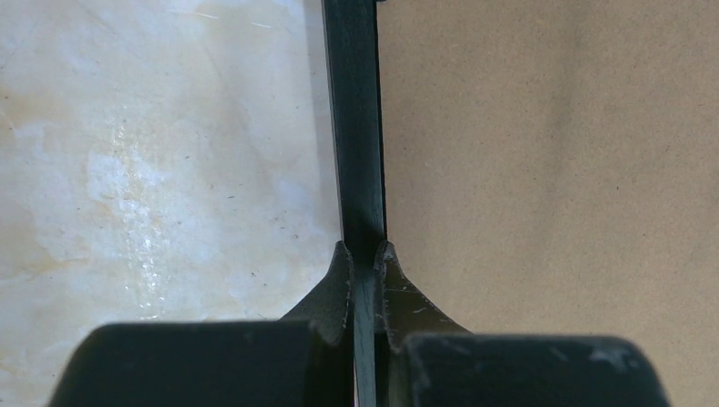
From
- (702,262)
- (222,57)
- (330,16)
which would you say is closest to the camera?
(330,16)

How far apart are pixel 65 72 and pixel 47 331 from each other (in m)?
0.099

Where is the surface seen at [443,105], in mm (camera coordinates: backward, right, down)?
(-147, 32, -37)

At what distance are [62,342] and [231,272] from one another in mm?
72

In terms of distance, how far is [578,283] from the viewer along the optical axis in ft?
0.602

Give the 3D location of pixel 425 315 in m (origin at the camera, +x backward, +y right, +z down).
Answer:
(-0.082, 0.014, 0.023)

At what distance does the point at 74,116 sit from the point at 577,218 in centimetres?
20.0

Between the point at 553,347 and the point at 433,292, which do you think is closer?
the point at 553,347

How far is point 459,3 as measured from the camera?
13.8cm

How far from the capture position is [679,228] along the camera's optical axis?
182 mm

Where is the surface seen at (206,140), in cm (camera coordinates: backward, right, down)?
(-14.1, -5.4, -2.3)

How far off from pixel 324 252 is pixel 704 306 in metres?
0.202

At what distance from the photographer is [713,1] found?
0.152 metres

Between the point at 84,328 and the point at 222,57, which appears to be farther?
the point at 84,328

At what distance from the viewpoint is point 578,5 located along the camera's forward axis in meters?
0.145

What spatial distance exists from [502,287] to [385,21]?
0.123 metres

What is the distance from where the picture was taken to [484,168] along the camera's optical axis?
0.158 m

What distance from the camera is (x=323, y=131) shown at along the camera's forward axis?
0.146 metres

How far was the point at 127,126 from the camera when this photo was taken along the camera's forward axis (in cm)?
13.6

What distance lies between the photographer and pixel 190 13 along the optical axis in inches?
5.05

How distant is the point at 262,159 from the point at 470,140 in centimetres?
8.0

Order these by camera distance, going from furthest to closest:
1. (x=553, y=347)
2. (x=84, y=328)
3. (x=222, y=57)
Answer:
(x=84, y=328), (x=222, y=57), (x=553, y=347)
